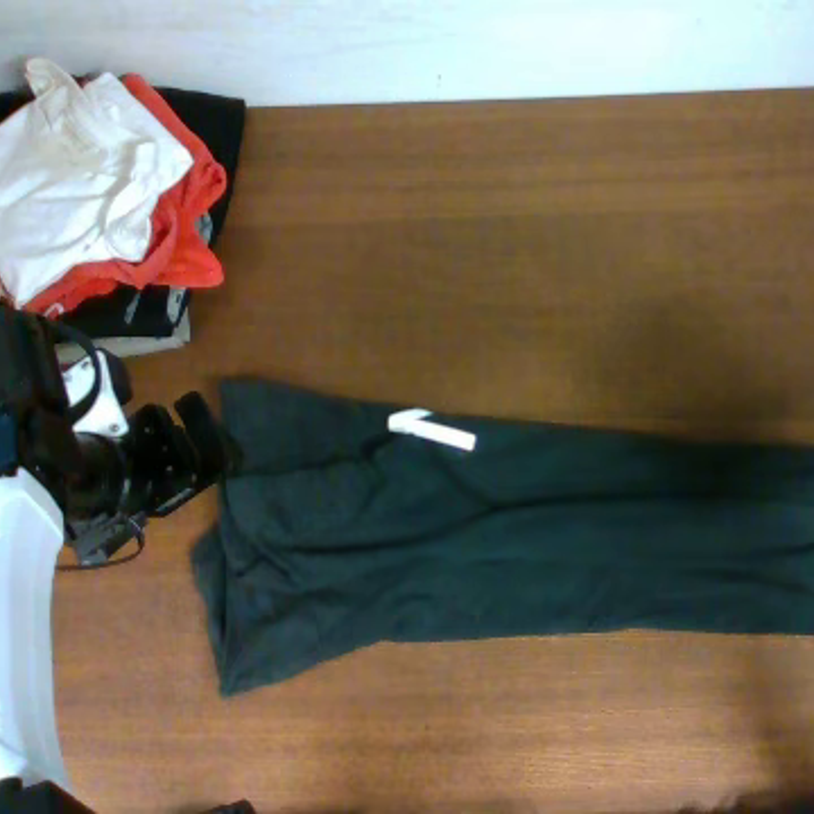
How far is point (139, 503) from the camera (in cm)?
69.1
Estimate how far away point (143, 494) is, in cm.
69.2
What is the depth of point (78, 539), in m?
0.710
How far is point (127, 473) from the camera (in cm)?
67.3
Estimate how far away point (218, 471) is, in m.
0.717
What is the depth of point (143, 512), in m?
0.703
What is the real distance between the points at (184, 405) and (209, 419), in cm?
2.6
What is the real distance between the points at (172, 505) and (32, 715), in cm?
26.9
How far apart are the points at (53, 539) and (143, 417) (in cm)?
18.8
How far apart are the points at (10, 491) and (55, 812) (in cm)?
17.5
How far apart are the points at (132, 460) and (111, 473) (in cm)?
2.9
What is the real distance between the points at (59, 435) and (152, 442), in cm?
13.6
